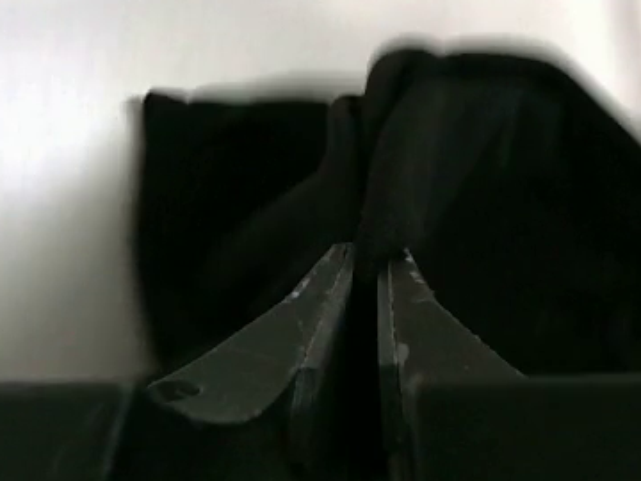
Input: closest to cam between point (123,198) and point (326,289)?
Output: point (326,289)
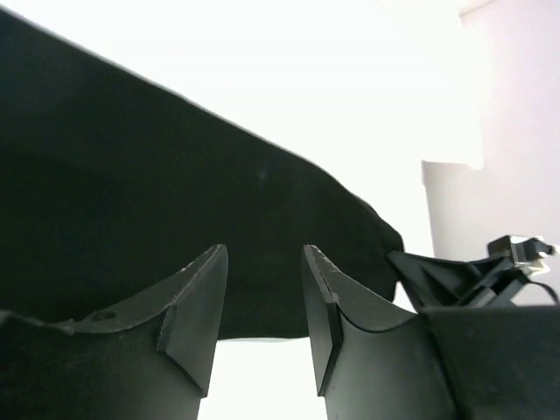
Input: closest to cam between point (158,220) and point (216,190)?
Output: point (158,220)
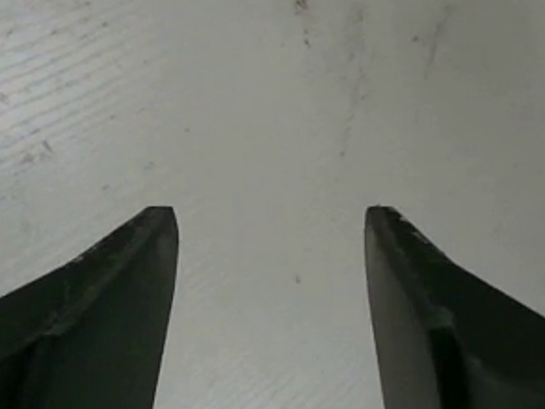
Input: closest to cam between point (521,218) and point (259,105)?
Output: point (259,105)
